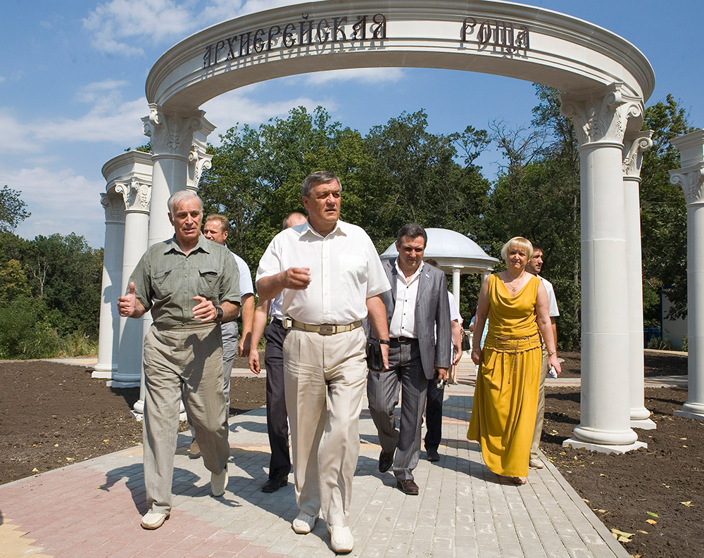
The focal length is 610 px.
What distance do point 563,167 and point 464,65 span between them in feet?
80.2

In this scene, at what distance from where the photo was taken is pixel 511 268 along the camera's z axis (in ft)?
18.8

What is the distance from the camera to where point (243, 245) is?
42.3m

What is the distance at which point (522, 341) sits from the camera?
5621 millimetres

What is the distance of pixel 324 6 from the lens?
6.77 metres

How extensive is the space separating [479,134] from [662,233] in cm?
2452

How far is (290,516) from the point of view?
4.31 metres

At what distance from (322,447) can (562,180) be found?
28042mm

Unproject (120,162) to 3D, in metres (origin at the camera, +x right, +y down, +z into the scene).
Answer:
(-4.91, -2.48, 12.96)

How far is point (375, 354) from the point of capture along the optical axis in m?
4.46

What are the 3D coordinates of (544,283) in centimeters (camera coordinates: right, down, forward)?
(188, 5, 597)

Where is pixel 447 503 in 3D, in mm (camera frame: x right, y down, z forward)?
(741, 1744, 4742)

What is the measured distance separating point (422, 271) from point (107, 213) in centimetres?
1151

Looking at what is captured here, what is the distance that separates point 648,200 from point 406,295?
27696mm

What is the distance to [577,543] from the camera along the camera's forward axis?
12.9 feet

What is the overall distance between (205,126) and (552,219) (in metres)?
24.6

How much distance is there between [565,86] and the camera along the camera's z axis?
7.20 metres

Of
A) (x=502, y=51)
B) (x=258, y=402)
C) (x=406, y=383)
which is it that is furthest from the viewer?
(x=258, y=402)

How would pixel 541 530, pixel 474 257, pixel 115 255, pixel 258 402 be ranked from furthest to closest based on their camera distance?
pixel 474 257
pixel 115 255
pixel 258 402
pixel 541 530

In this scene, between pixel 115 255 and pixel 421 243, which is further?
pixel 115 255

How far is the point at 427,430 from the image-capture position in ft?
20.9

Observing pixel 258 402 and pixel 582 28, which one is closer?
pixel 582 28

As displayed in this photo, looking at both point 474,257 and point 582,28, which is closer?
point 582,28
